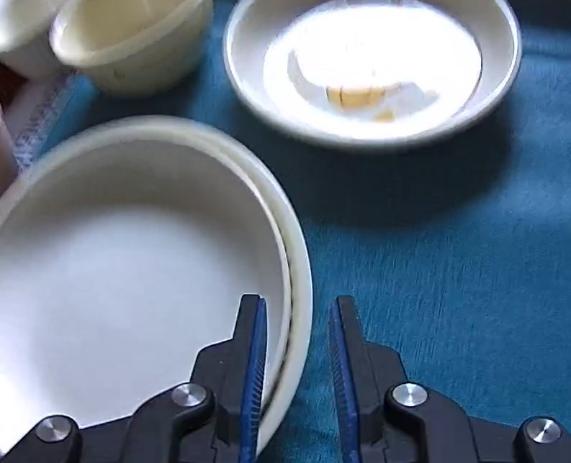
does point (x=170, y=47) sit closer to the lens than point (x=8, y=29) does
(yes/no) yes
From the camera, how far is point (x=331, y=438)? ~171 mm
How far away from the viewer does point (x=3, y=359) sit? ~187 mm
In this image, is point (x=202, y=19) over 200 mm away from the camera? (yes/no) yes
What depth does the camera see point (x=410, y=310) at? ~188 mm
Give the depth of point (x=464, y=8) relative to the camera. ~240 mm
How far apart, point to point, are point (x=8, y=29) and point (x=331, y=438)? ~409 mm
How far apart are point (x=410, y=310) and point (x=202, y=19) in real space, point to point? ~209 mm
